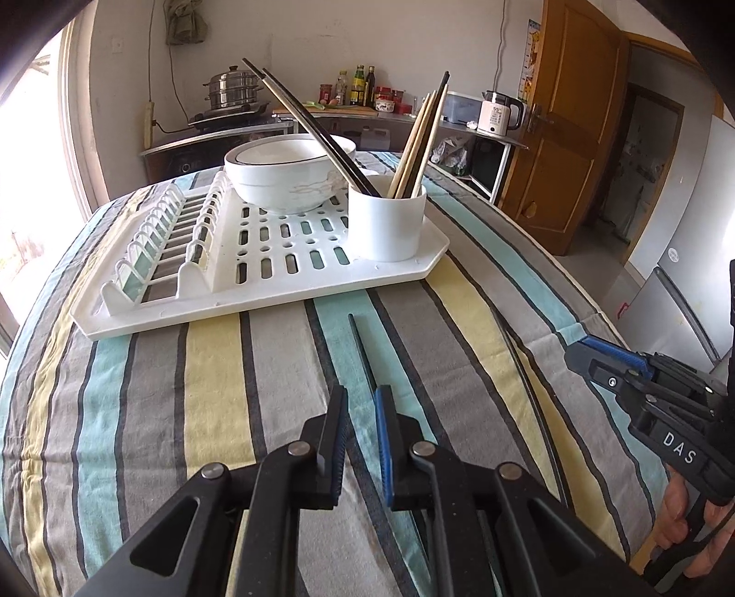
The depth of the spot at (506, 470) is 64 mm.
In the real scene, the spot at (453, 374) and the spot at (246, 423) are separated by 139 mm, point to point.
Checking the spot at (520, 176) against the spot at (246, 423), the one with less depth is the spot at (246, 423).
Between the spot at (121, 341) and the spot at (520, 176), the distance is 1738 mm.
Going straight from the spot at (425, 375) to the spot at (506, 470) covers 120 mm.
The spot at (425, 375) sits 184 mm from the camera.
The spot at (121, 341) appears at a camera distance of 172 mm.
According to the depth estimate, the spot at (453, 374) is 186 mm from the camera.
